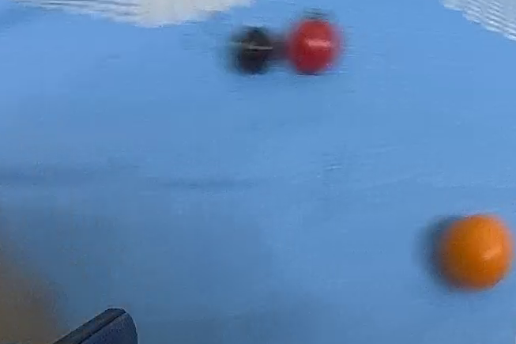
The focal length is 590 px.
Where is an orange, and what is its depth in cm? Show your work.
Position in the image: (476, 247)
Endpoints: (438, 251), (513, 251)
Apparent size = 513 - 438 = 75 px
True size: about 3.9 cm
Distance = focal length * true size / apparent size = 590 * 3.9 / 75 = 30.7 cm
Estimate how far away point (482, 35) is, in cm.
38.5
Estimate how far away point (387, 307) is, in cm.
29.4
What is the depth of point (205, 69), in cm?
33.9
